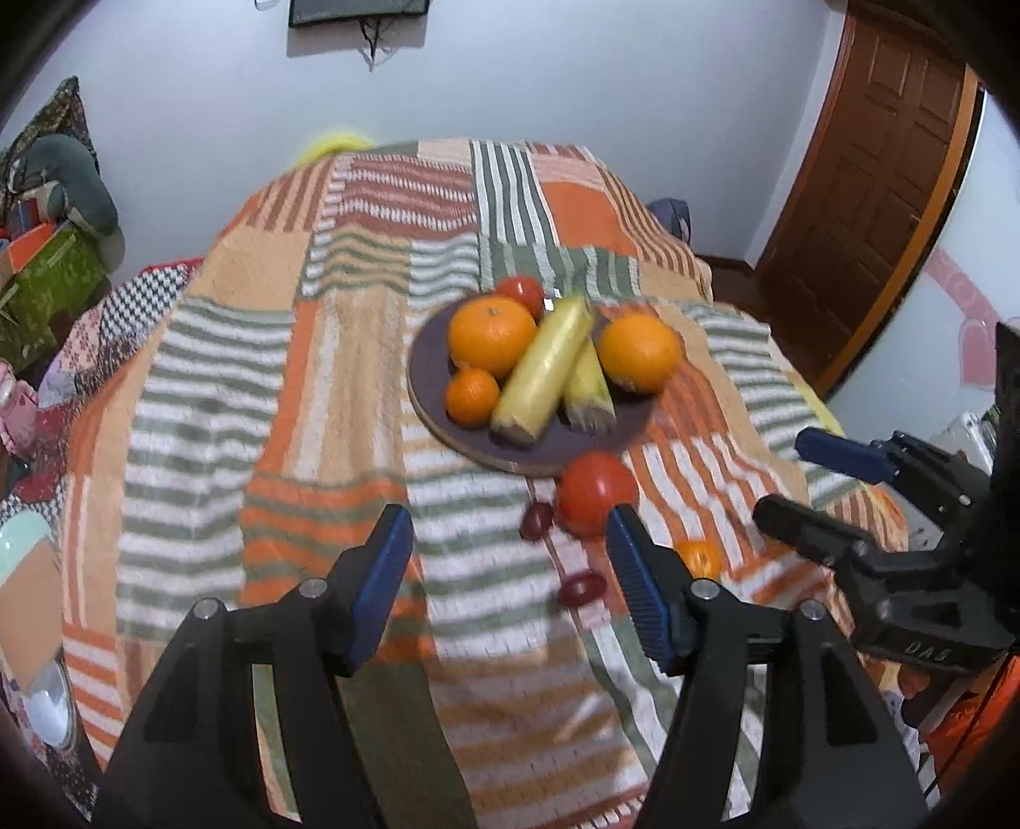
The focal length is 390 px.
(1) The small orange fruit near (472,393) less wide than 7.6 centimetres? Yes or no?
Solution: yes
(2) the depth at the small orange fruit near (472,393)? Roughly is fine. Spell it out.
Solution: twenty-five centimetres
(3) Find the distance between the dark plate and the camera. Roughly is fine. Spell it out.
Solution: twenty-nine centimetres
